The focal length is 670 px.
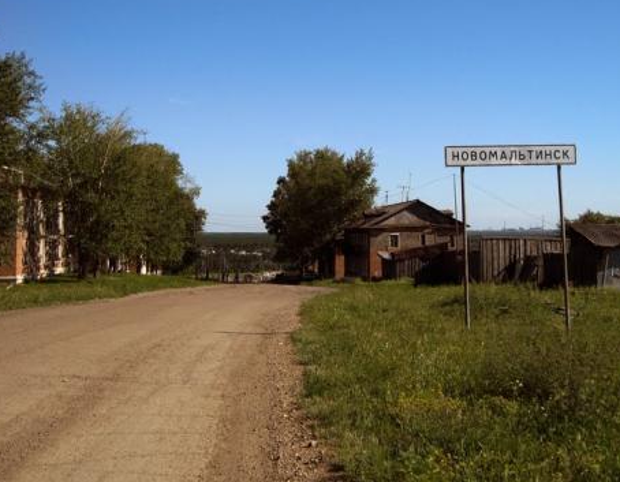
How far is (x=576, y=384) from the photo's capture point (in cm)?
676

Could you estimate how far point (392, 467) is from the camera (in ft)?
17.8

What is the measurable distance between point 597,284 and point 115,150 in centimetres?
2859

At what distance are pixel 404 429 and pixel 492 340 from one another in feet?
17.7

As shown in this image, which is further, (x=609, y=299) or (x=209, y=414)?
(x=609, y=299)

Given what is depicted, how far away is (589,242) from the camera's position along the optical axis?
32.3 meters

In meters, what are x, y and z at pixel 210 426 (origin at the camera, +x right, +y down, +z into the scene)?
(-1.03, 1.95, 7.30)

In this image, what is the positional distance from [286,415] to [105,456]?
2.25 m

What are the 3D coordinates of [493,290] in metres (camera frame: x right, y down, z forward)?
(5.42, 1.45, 19.62)

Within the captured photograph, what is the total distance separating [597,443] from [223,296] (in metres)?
25.0

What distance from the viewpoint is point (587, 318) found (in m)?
15.1

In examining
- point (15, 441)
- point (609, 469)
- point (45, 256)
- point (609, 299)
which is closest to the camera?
point (609, 469)

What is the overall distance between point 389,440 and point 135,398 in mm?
3637

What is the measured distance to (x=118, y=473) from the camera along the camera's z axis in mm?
5709

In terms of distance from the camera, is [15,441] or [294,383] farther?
[294,383]

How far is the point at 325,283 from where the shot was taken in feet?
175

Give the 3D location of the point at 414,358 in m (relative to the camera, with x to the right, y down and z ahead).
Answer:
(1.54, 1.72, 9.91)

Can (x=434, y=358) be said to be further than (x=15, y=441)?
Yes

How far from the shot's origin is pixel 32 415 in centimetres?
767

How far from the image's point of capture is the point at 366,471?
543cm

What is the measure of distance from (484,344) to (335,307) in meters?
9.89

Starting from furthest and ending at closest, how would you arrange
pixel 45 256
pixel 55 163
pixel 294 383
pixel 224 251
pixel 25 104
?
pixel 224 251, pixel 45 256, pixel 55 163, pixel 25 104, pixel 294 383

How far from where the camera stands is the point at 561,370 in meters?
7.01
